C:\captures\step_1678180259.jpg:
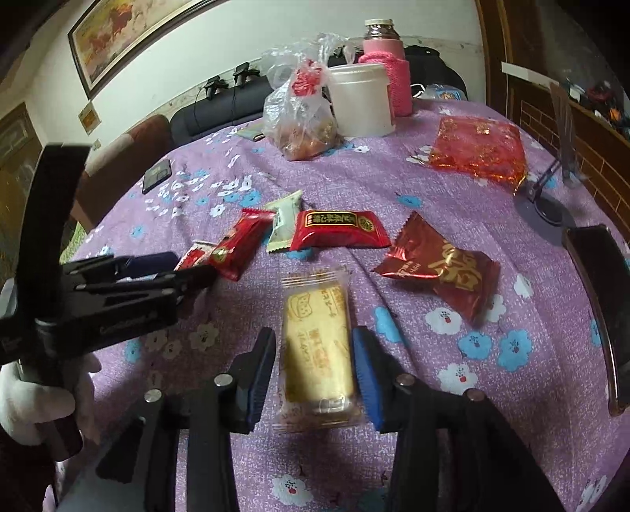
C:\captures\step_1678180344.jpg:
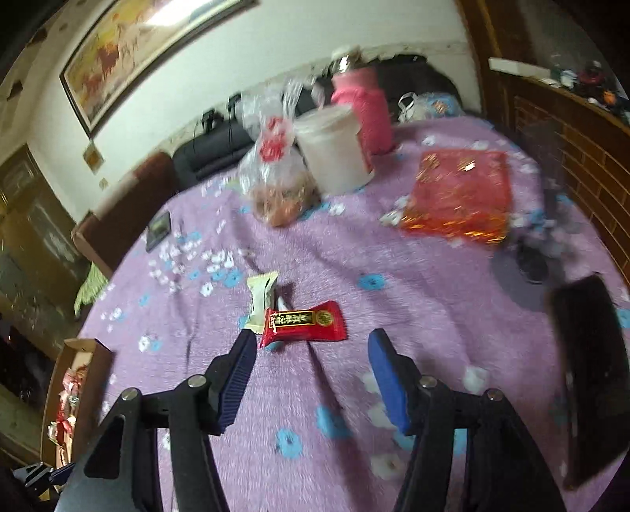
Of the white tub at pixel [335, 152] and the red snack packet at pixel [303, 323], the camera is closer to the red snack packet.
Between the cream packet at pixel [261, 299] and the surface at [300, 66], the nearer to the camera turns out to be the cream packet at pixel [261, 299].
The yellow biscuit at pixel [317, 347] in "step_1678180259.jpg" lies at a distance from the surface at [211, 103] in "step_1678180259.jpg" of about 62.8 in.
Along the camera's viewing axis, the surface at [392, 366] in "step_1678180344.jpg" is 3.4 in out.
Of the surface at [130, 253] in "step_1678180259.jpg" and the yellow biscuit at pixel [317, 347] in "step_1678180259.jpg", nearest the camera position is the yellow biscuit at pixel [317, 347] in "step_1678180259.jpg".
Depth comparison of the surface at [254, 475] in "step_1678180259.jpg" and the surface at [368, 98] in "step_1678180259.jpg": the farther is the surface at [368, 98] in "step_1678180259.jpg".
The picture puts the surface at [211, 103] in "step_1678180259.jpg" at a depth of 44.5 in.
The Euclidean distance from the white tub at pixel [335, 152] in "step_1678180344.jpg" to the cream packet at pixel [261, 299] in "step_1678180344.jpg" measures 7.4 in.
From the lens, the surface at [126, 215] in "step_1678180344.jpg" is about 45.9 in away.
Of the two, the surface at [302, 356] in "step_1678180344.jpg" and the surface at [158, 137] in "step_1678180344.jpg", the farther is the surface at [158, 137] in "step_1678180344.jpg".
